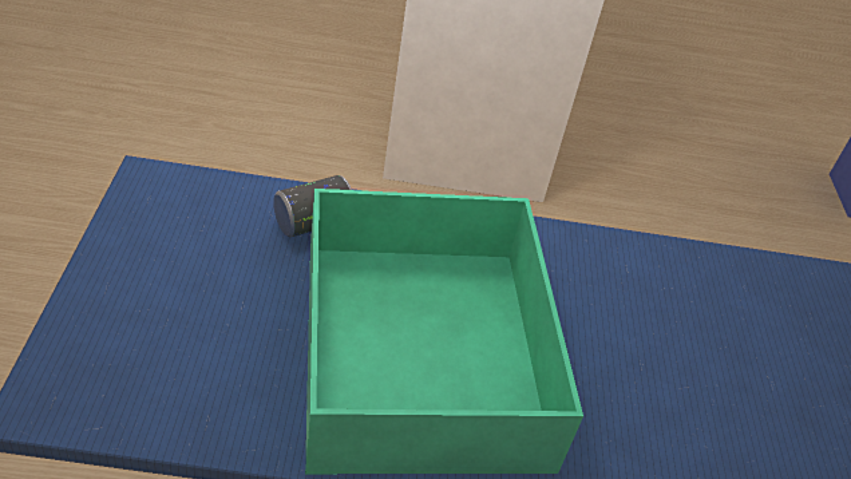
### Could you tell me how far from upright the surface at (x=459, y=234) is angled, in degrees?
0

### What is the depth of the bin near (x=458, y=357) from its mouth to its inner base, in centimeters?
12.0

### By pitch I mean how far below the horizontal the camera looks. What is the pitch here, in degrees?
44

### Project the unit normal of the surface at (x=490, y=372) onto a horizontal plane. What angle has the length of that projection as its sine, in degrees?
0

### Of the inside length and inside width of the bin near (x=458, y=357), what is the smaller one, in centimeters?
30.5

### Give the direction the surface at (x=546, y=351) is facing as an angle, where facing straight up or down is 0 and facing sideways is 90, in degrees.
90

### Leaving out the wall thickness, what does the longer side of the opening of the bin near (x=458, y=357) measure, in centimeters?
36.8

